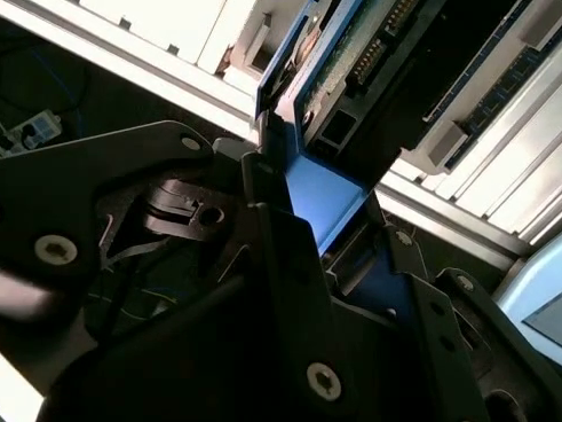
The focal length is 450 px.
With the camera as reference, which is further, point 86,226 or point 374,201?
point 374,201

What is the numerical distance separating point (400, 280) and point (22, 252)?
0.253 ft

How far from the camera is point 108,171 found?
0.286 ft

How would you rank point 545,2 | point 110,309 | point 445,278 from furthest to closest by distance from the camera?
point 110,309 → point 545,2 → point 445,278

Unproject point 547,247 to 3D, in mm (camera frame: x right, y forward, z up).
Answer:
(241, 414, -33)

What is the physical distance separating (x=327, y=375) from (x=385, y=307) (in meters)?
0.04

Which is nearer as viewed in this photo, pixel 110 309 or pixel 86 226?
pixel 86 226

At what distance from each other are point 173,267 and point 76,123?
0.53m

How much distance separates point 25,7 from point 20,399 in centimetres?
35.3

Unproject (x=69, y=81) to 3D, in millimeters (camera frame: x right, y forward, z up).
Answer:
(-567, 1179, 345)

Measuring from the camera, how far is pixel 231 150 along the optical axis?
0.410 feet

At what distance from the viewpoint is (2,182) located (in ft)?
0.24

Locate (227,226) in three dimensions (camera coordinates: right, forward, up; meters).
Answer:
(-0.013, 0.112, -0.004)

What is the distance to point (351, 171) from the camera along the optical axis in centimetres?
12.8

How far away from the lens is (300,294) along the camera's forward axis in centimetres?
8.0

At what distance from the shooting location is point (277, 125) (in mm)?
149

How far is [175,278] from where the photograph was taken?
1.49m

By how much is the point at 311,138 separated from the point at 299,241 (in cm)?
4.3

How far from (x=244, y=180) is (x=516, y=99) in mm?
338

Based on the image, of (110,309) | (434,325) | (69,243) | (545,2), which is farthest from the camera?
(110,309)

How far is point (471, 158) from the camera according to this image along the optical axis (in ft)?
1.30

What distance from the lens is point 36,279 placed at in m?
0.06

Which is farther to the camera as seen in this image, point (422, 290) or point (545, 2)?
point (545, 2)
